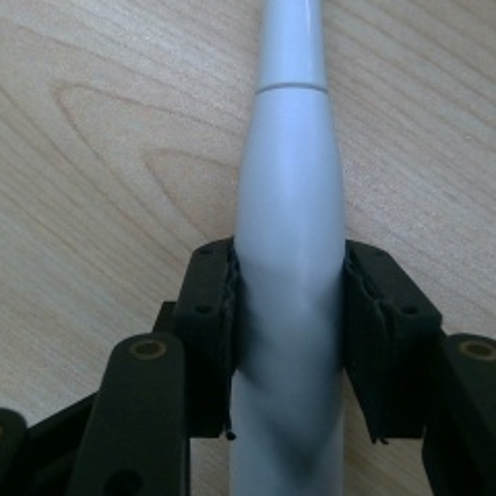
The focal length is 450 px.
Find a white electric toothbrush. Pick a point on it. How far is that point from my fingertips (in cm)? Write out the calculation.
Where the fingertips would meet: at (284, 273), depth ≈ 11.2 cm
White electric toothbrush: at (288, 218), depth ≈ 8.1 cm
Ahead = object depth − fingertip depth = 8.1 − 11.2 = -3.1 cm
Right of the fingertips ≈ -0.2 cm
Down from the fingertips ≈ -1.2 cm
Distance = √(ahead² + right² + down²) = √((-3.1)² + (-0.2)² + (-1.2)²) = 3.3 cm
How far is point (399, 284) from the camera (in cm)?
7.8
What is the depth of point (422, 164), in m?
0.109
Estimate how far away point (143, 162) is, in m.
0.112
